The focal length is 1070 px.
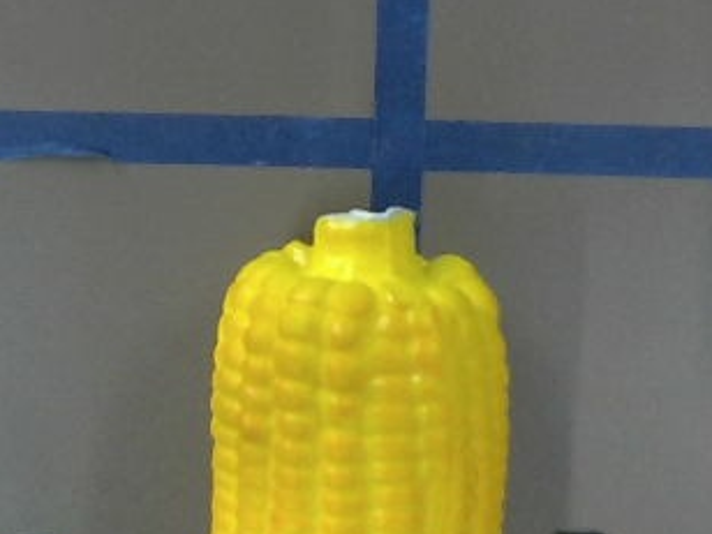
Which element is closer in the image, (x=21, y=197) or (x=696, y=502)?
(x=21, y=197)

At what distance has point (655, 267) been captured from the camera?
21.7 centimetres

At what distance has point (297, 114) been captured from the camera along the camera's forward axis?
206mm

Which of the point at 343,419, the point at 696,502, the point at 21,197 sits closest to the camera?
the point at 343,419

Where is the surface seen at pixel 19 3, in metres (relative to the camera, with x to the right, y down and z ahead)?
(-0.064, -0.050, 0.197)

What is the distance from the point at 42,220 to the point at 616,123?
0.112 meters

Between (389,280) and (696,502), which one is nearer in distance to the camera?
(389,280)

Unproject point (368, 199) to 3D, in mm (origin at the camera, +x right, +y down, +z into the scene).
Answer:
(2, -13, 210)

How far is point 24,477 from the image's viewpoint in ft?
0.701

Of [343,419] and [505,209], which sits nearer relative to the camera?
[343,419]

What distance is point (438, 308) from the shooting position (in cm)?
17.6

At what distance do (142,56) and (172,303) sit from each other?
0.049m

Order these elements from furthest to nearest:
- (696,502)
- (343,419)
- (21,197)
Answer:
(696,502) > (21,197) > (343,419)

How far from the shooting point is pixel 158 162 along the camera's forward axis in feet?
0.673

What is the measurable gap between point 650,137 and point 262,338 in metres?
0.088

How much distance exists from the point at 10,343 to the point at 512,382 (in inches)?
3.92

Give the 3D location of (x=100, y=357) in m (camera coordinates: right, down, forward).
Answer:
(-0.051, 0.018, 0.211)

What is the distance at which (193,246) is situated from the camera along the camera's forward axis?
209mm

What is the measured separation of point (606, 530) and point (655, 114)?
0.273 ft

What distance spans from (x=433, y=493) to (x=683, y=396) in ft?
0.230

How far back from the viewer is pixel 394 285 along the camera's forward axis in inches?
6.92

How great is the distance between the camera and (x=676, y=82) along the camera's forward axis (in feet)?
0.694

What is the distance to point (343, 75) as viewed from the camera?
20.5 centimetres
